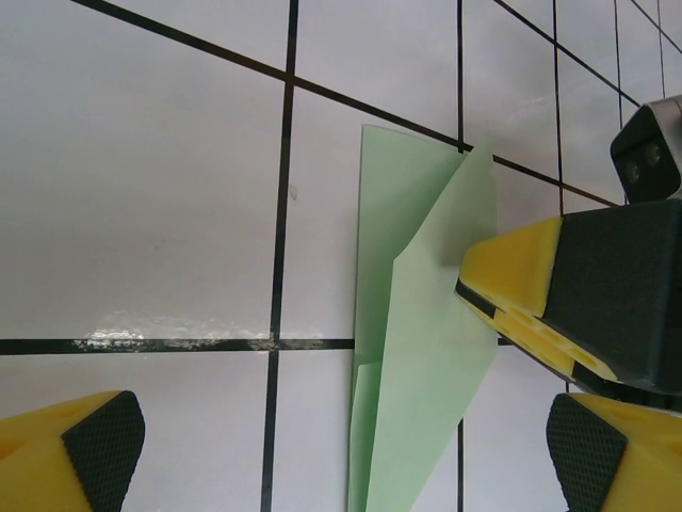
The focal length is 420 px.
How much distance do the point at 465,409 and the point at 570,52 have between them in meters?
0.262

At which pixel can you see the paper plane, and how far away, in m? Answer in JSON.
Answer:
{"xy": [426, 352], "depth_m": 0.189}

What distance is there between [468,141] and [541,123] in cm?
8.1

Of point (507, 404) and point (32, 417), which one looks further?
point (507, 404)

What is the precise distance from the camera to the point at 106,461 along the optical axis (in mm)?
82

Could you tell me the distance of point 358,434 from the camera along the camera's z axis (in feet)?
0.541

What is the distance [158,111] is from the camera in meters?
0.132

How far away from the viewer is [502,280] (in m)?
0.152

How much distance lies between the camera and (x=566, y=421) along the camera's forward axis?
8.8cm

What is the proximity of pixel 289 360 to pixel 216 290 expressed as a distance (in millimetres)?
36

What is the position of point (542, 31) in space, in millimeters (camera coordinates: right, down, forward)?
(136, -151, 278)

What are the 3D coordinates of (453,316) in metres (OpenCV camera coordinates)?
(0.055, 0.027, 0.201)

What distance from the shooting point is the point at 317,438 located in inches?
6.08

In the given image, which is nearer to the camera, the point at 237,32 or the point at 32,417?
the point at 32,417

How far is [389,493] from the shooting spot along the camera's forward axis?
17.1 centimetres

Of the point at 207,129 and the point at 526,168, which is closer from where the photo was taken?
the point at 207,129

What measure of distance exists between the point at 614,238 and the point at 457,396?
0.341ft

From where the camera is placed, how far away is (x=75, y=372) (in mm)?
113
